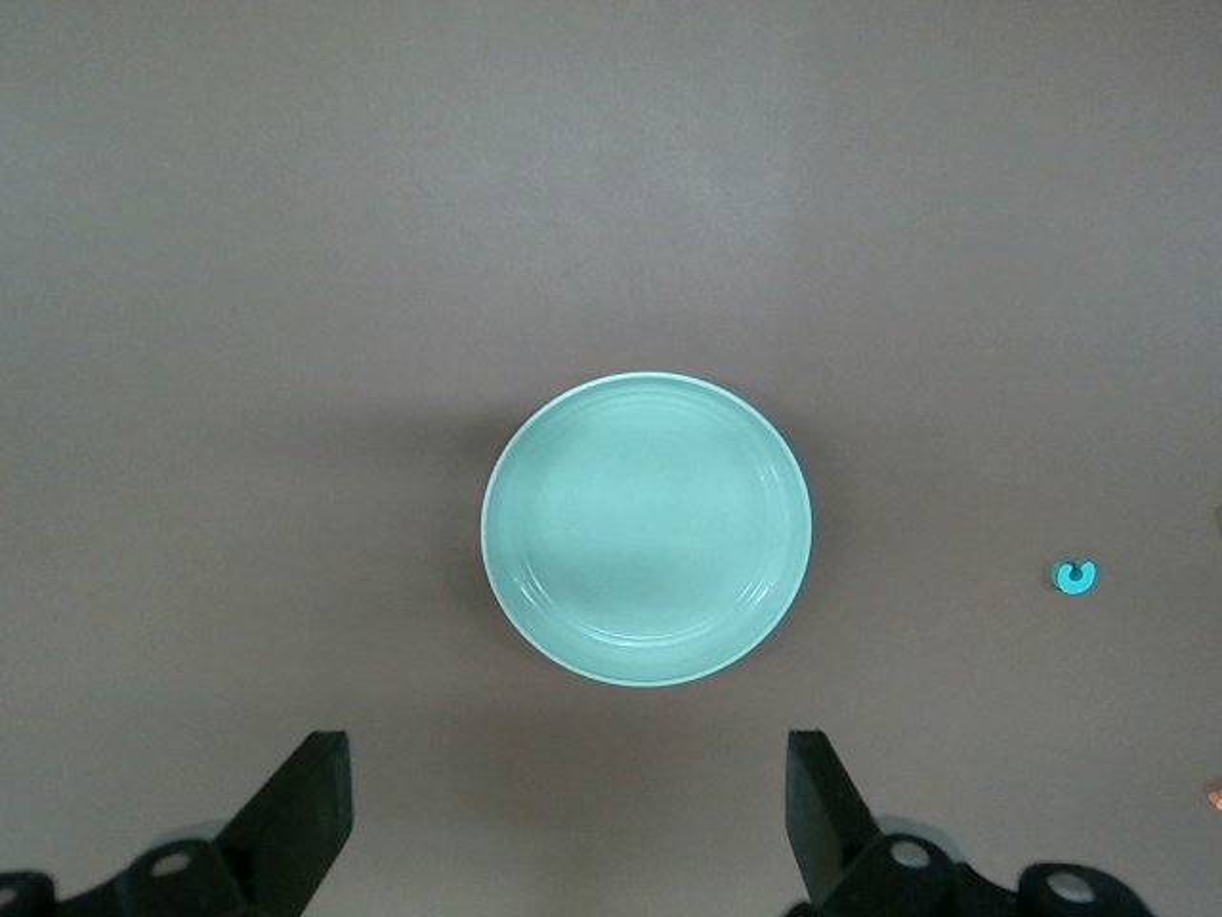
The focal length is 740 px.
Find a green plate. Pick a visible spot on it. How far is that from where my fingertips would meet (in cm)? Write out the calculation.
Where the fingertips would meet: at (570, 746), depth ~ 16.4 cm
Green plate: at (646, 533), depth ~ 46.6 cm
Forward = object depth - fingertip depth = 46.6 - 16.4 = 30.2 cm
Right of the fingertips ~ 2.9 cm
Down from the fingertips ~ -2.0 cm
Total distance = sqrt(forward**2 + right**2 + down**2) = sqrt(30.2**2 + 2.9**2 + (-2.0)**2) = 30.4 cm
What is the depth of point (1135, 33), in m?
0.409
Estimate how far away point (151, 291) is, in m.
0.432
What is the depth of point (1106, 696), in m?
0.501
